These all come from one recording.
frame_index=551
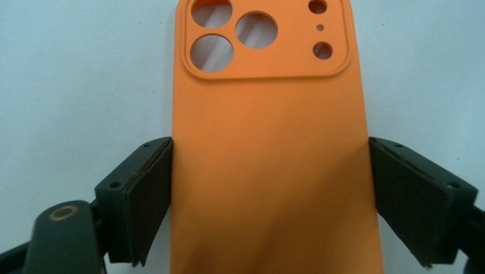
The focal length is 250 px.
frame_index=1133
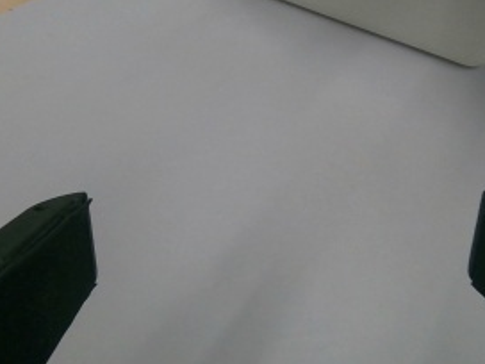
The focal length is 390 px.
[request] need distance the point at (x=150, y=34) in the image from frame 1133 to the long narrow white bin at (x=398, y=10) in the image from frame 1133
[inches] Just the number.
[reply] 8.1
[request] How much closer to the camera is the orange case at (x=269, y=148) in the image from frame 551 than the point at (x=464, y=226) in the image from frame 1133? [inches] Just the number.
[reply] 5.5
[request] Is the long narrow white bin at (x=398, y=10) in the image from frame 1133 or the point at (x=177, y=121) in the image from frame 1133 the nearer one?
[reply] point at (x=177, y=121) in the image from frame 1133
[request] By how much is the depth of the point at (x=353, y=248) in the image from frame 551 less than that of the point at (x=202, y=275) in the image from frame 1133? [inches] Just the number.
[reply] 4.8
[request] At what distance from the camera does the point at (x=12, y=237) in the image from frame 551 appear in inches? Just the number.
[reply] 3.9
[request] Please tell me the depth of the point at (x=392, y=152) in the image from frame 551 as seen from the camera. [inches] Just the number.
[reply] 3.0
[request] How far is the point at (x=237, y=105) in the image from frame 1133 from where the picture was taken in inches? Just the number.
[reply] 11.0
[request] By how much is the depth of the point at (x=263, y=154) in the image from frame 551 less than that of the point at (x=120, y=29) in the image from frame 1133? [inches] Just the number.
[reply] 10.1
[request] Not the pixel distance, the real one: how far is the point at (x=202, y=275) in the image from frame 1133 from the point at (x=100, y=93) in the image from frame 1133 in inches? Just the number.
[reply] 6.5
